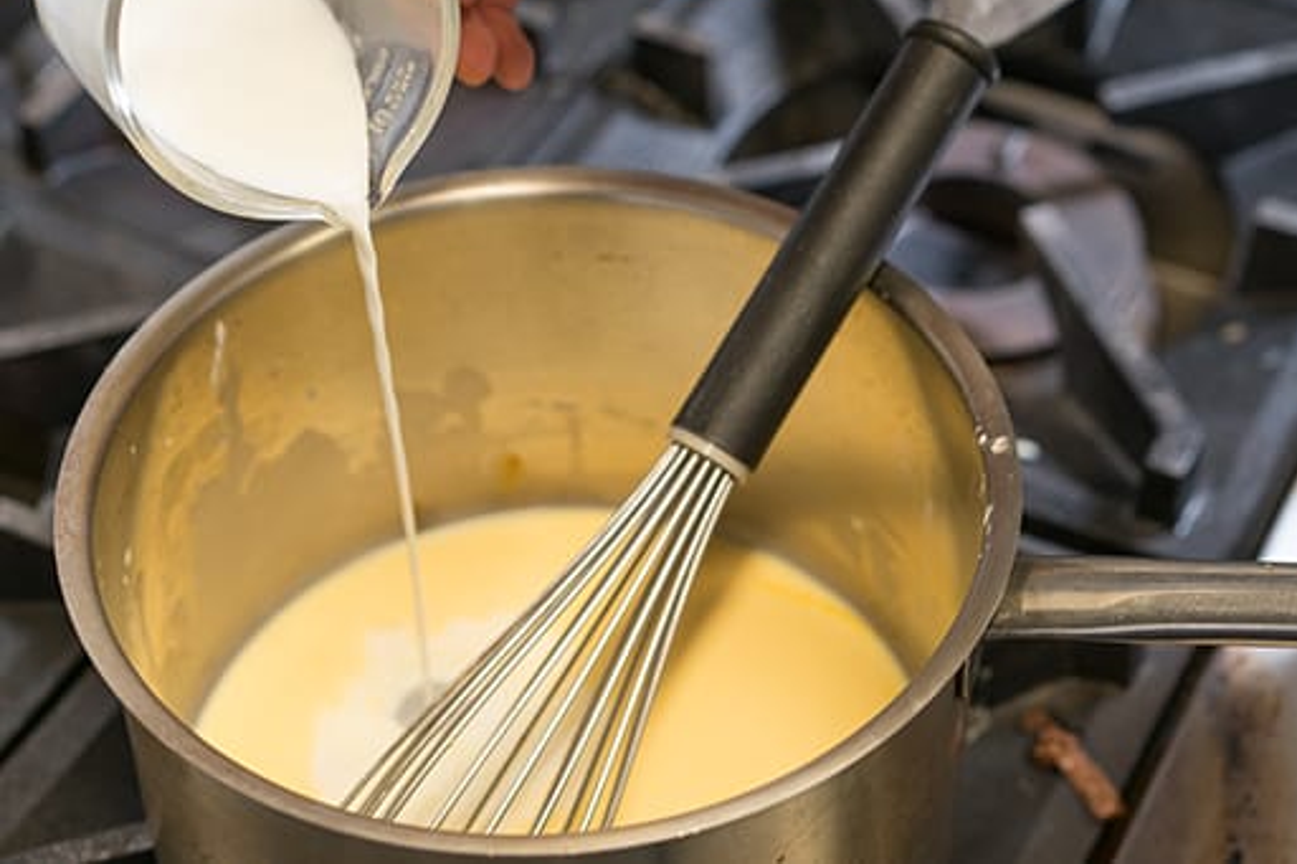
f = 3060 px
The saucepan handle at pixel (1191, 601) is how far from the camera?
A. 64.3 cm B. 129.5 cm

A

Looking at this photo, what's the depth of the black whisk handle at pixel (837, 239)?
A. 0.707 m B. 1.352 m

A

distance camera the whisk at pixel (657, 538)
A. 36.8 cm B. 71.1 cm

B

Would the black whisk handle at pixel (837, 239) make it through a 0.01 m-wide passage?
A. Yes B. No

B

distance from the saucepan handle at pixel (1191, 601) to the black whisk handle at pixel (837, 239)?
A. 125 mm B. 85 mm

A

